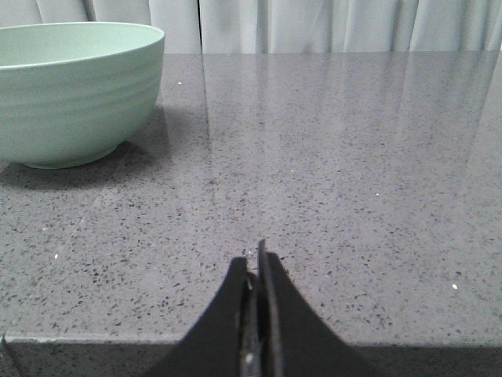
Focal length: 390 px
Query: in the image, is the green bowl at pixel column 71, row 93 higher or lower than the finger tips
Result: higher
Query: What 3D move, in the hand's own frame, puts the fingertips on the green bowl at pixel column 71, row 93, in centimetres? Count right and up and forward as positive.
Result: [-12.2, 3.3, 16.5]
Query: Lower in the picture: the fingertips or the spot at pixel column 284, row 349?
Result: the spot at pixel column 284, row 349
